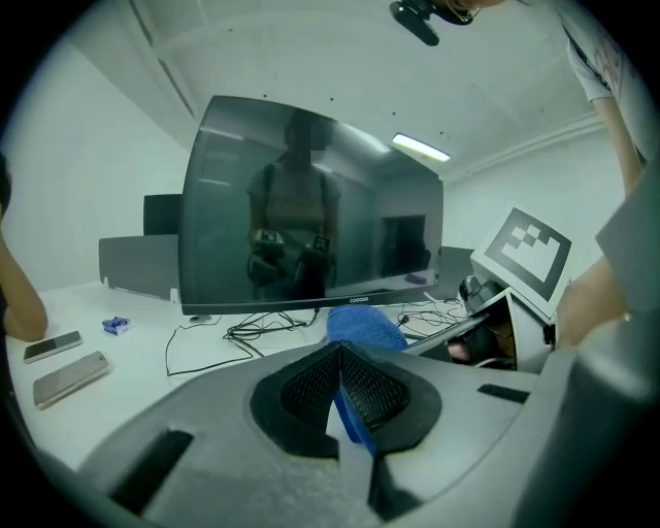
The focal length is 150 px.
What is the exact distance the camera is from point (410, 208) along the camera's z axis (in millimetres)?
349

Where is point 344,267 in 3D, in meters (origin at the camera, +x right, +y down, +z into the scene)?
(0.019, 0.007, 0.283)

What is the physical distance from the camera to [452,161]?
2.617 meters

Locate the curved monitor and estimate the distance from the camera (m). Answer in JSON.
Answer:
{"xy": [308, 205], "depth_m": 0.242}

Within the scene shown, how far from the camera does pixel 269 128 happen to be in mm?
191

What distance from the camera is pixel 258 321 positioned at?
39.1cm

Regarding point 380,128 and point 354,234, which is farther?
point 380,128

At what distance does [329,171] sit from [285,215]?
11.1 cm

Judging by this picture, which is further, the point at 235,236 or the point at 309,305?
the point at 309,305

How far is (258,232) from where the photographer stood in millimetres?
212

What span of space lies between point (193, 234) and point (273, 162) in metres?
0.157

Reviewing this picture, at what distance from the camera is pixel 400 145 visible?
8.447 ft

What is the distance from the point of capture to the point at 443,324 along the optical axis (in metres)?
0.398

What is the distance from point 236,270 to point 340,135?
0.298 m

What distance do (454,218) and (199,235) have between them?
4.109 meters

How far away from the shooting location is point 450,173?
9.030ft

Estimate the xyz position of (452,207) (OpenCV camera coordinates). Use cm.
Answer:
(267.6, -128.2, 296.1)

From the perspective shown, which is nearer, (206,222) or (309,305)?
(206,222)
